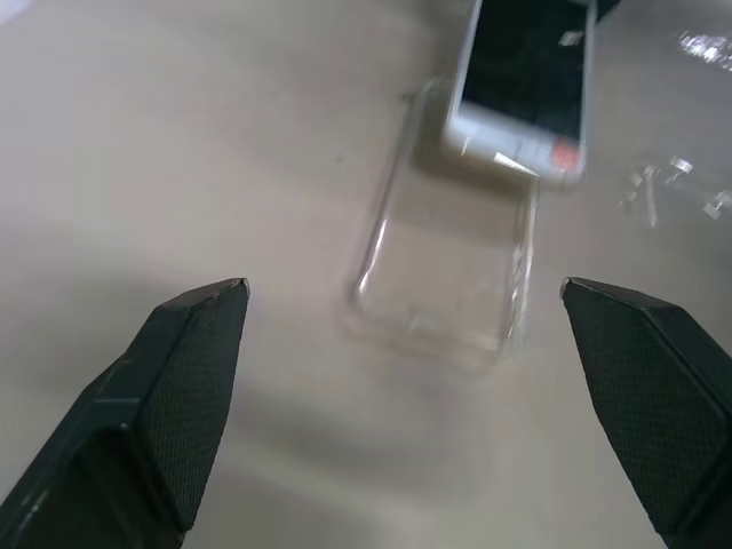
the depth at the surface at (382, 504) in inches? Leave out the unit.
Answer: 4.5
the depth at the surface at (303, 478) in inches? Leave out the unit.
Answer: 4.3
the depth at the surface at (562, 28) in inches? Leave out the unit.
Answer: 7.9
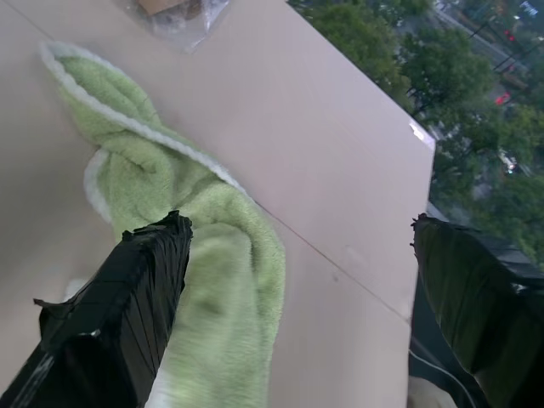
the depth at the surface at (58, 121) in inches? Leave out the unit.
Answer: 9.8
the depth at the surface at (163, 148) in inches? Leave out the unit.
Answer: 10.4
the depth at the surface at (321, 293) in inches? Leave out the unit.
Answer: 13.2
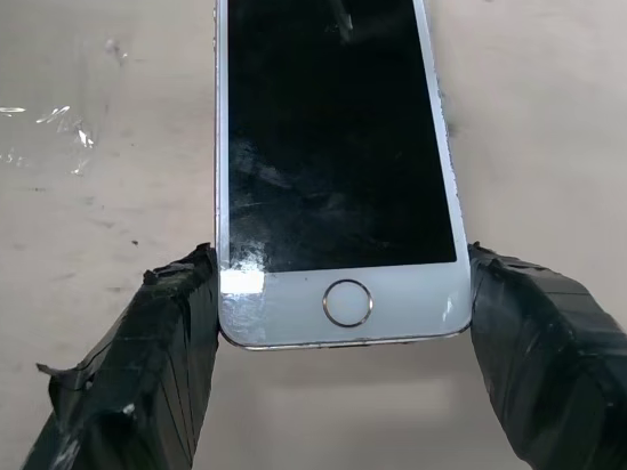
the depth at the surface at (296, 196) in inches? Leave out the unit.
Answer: 4.0
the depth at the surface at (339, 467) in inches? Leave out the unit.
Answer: 4.3
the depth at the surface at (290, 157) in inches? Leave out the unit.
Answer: 4.1
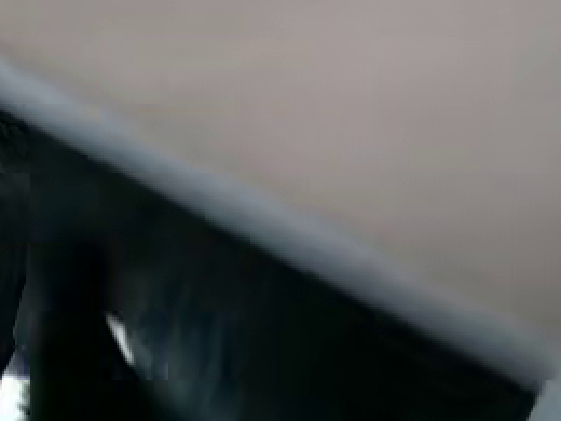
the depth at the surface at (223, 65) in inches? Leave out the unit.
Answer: 4.5
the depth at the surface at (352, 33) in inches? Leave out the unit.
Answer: 4.5
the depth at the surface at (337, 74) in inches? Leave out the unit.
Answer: 4.4
